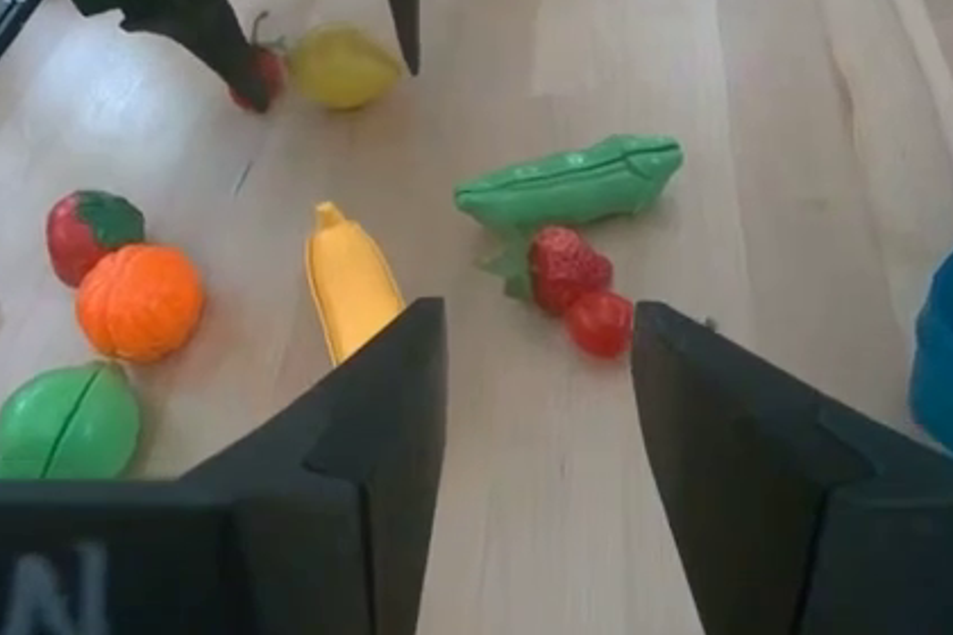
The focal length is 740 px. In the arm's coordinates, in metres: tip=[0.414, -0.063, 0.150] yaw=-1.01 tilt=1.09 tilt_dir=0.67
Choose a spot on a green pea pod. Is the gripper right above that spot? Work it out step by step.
Green pea pod: pixel (572, 184)
Spot straight below the gripper: (604, 626)
Offset right in the picture ≈ 0.006 m (measured parallel to the ground, though from here the point appears left of the landing spot)
Offset up in the picture ≈ 0.154 m
Picture right, in the arm's axes = (cos(yaw), sin(yaw)) = (cos(-1.01), sin(-1.01)) = (0.532, -0.847)
Picture up, in the arm's axes = (-sin(yaw), cos(yaw)) = (0.847, 0.532)
Move = offset right × picture right + offset up × picture up = 0.006 × (0.532, -0.847) + 0.154 × (0.847, 0.532) = (0.134, 0.077) m
New position = tip + move = (0.414, -0.063) + (0.134, 0.077) = (0.548, 0.014) m
Distance to move = √(0.134² + 0.077²) = 0.155 m
Lined up (within 0.02 m)? 0.155 ≥ 0.02, so no
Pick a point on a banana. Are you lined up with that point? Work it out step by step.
Banana: pixel (350, 286)
Spot straight below the gripper: (604, 626)
Offset right in the picture ≈ -0.083 m
Offset up in the picture ≈ 0.114 m
Picture right, in the arm's axes = (cos(yaw), sin(yaw)) = (cos(-1.01), sin(-1.01)) = (0.532, -0.847)
Picture up, in the arm's axes = (-sin(yaw), cos(yaw)) = (0.847, 0.532)
Move = offset right × picture right + offset up × picture up = -0.083 × (0.532, -0.847) + 0.114 × (0.847, 0.532) = (0.052, 0.131) m
New position = tip + move = (0.414, -0.063) + (0.052, 0.131) = (0.466, 0.068) m
Distance to move = √(0.052² + 0.131²) = 0.141 m
Lined up (within 0.02 m)? 0.141 ≥ 0.02, so no
